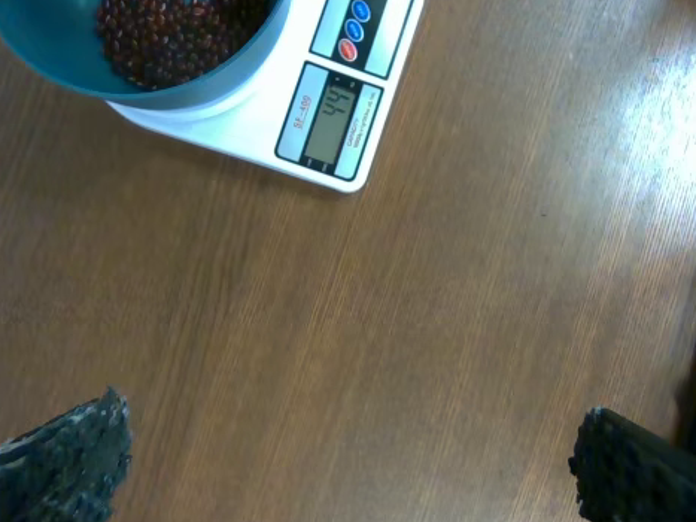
Which one's further back, the surface at column 640, row 436 or the surface at column 12, row 375?
A. the surface at column 640, row 436 B. the surface at column 12, row 375
Answer:
B
I'd like to know the distance between the surface at column 172, row 391 and the surface at column 655, row 336.
A. 0.331 m B. 0.224 m C. 0.152 m
Answer:
A
For this image, determine the depth of the surface at column 193, row 325.
A. 0.335 m B. 0.480 m C. 0.234 m
Answer:
A
Give me the direct distance from the surface at column 127, row 84 to the surface at column 640, row 436.
A. 0.328 m B. 0.487 m C. 0.148 m D. 0.220 m
Answer:
A
Looking at this photo, what's the depth of the surface at column 340, row 52?
A. 0.662 m B. 0.324 m
Answer:
B
From where this photo was taken, how far away is the surface at column 172, row 391?
A. 0.332 m B. 1.491 m C. 0.904 m D. 0.548 m
Answer:
A
Depth estimate for the surface at column 127, row 84, please.
A. 0.694 m B. 1.042 m C. 0.307 m D. 0.462 m
Answer:
C
Tell me how far into the scene the surface at column 655, row 336 sits, measured from the camera.
A. 0.529 m B. 0.196 m C. 0.322 m
Answer:
C
